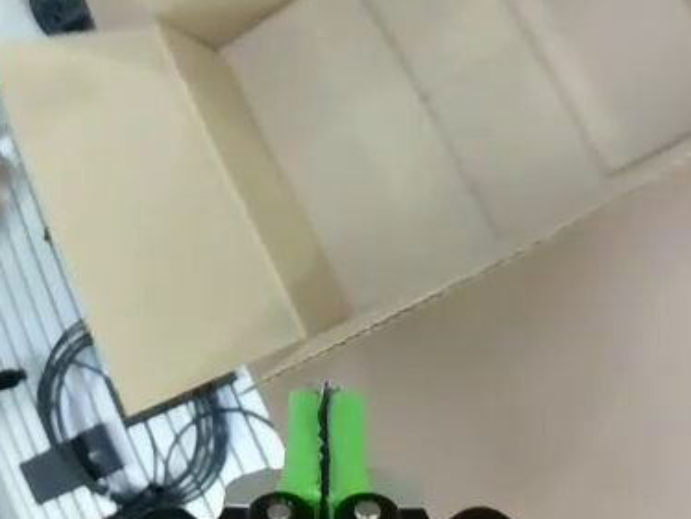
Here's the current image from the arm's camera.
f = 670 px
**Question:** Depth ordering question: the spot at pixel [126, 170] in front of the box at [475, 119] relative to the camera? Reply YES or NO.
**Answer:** YES.

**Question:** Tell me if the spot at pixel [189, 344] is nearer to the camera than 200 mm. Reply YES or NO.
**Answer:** NO.

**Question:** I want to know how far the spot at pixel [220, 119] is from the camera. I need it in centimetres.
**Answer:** Approx. 45.6 cm.

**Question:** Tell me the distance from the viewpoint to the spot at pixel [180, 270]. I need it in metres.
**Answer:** Approx. 0.377 m.

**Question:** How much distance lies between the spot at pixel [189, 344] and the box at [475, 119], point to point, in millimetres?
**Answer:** Approx. 261 mm.

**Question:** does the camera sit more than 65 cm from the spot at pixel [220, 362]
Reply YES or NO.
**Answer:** NO.

